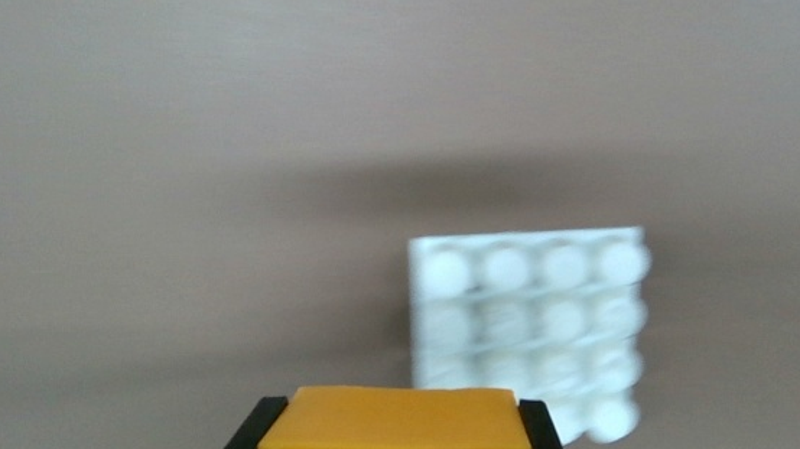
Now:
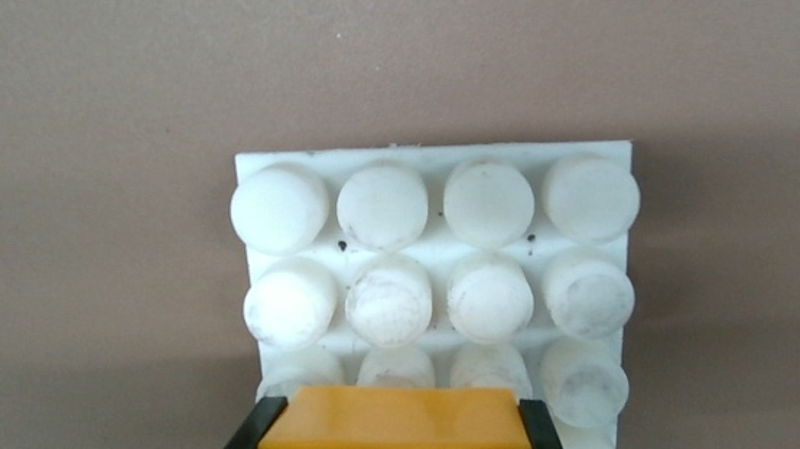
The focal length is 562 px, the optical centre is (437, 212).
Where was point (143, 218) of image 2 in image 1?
[351, 276]
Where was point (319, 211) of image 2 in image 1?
[471, 272]
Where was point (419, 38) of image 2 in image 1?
[523, 171]
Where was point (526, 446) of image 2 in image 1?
on the gripper
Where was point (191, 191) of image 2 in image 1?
[382, 259]
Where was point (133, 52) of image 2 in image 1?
[356, 178]
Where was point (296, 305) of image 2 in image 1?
[455, 326]
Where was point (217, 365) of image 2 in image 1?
[387, 366]
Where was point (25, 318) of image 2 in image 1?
[268, 339]
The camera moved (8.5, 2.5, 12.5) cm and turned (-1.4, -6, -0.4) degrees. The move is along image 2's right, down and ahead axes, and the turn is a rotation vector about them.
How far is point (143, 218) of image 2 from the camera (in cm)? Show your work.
Same point in image 1: (351, 276)
Lens distortion: small
Without the rotation = (351, 276) rotated by (1.4, 6, 0.4) degrees = (410, 261)
Shift in x = 410 − 143 = 267 px
Pixels from centre = 410 − 437 = -27 px
Depth = (focal length × move right − pixels from centre × move ahead) ÷ shift = (562 × 8.5 − (-27) × 12.5) ÷ 267 = (4777 − (-337.5)) ÷ 267 = 5114.5 ÷ 267 = 19.2 cm
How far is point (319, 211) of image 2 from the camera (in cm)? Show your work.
Same point in image 1: (471, 272)
Lens distortion: small
Without the rotation = (471, 272) rotated by (1.4, 6, 0.4) degrees = (530, 259)
Shift in x = 530 − 319 = 211 px
Pixels from centre = 530 − 437 = 93 px
Depth = (focal length × move right − pixels from centre × move ahead) ÷ shift = (562 × 8.5 − 93 × 12.5) ÷ 211 = (4777 − 1162.5) ÷ 211 = 3614.5 ÷ 211 = 17.1 cm
